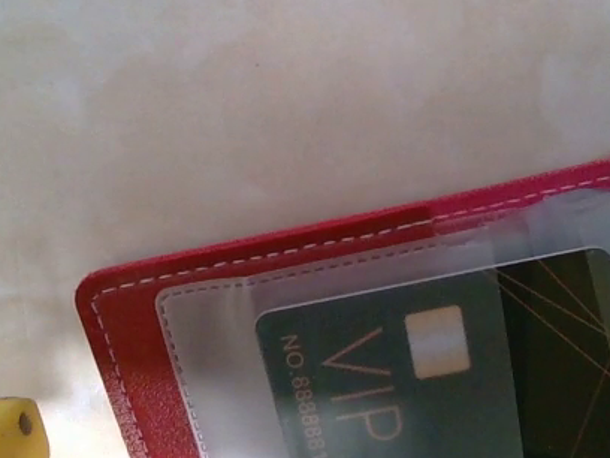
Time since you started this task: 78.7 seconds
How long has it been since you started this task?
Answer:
78.7 seconds
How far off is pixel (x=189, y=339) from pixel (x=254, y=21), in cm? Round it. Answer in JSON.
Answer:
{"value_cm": 5}
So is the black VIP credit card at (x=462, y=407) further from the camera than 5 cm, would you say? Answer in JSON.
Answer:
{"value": true}
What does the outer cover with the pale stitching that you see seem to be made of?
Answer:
It seems to be made of leather or a leather-like material.
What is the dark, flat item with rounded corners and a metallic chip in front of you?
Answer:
A VIP card
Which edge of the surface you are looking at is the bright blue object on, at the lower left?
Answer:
The object at the lower left is yellow, not blue.
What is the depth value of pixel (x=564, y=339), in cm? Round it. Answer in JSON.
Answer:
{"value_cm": 9}
